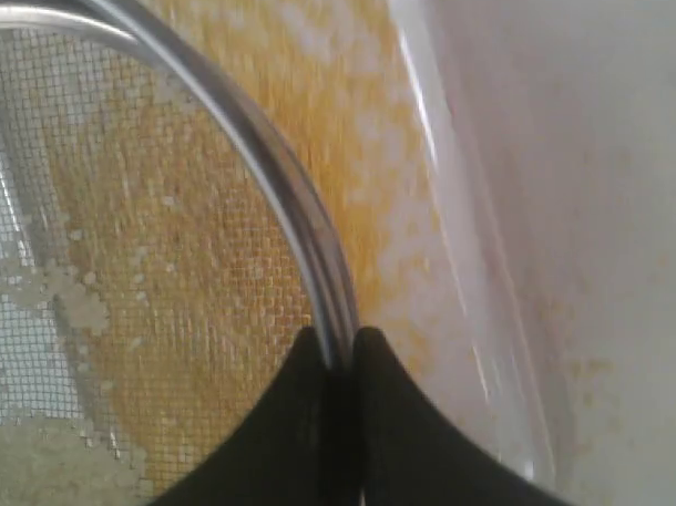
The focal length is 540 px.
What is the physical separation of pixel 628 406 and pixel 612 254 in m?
0.05

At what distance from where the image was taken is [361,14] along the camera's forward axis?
18.7cm

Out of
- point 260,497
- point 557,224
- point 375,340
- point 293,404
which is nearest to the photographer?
point 260,497

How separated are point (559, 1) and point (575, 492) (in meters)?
0.17

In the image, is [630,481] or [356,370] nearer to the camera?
[356,370]

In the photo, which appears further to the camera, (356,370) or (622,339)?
(622,339)

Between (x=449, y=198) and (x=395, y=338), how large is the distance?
0.06 metres

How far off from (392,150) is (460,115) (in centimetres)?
2.6

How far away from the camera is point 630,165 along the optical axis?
0.17 metres

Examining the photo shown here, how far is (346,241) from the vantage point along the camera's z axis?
0.20 m

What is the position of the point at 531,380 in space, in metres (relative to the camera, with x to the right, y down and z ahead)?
(0.066, 0.043, 0.191)

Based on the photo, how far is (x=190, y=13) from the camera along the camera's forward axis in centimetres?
20.2

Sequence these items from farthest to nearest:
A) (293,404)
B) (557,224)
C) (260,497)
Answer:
1. (557,224)
2. (293,404)
3. (260,497)

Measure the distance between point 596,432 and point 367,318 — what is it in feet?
0.29

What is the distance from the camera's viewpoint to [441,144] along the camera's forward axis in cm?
18.7

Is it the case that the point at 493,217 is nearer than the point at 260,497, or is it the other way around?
the point at 260,497

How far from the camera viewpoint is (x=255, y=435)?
7.9cm

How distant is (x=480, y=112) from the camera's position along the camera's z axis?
0.609 feet

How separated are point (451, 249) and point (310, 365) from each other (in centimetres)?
10.6

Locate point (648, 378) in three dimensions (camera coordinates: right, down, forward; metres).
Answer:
(0.103, 0.041, 0.187)

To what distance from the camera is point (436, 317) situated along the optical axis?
200 millimetres

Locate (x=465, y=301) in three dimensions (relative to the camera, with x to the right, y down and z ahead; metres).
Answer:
(0.045, 0.017, 0.196)

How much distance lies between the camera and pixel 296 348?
108 mm
